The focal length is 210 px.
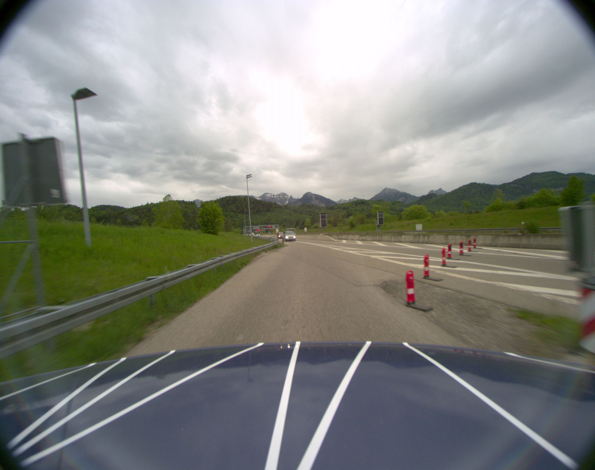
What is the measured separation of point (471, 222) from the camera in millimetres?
38245

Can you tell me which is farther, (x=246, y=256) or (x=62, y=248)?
(x=246, y=256)

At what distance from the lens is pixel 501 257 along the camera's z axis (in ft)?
34.4

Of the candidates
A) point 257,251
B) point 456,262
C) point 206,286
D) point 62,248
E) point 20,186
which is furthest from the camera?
point 257,251

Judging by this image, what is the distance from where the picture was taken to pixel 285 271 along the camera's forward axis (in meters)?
9.27

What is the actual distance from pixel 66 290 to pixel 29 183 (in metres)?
2.93

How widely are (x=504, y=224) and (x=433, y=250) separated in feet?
92.1

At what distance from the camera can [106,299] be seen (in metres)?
4.81

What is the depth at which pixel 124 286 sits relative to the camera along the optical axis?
5890 mm

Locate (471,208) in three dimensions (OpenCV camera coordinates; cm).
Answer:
(3388, -574, 4102)

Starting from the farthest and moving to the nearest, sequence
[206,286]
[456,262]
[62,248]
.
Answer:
[456,262]
[62,248]
[206,286]

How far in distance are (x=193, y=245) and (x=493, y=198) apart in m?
65.0

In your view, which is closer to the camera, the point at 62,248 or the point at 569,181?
the point at 62,248

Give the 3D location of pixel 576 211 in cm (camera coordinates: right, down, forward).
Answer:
(3649, -337, 2743)

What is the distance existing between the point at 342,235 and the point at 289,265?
27.5 m

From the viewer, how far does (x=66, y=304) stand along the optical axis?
13.9ft

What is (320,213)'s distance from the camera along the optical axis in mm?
47325

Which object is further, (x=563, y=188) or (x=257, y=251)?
(x=563, y=188)

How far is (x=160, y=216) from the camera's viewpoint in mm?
39390

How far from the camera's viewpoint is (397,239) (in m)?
23.8

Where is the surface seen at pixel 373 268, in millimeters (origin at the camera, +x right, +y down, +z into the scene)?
(3159, 1307, 8802)

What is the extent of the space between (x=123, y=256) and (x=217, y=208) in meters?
29.6

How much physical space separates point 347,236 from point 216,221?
2285cm
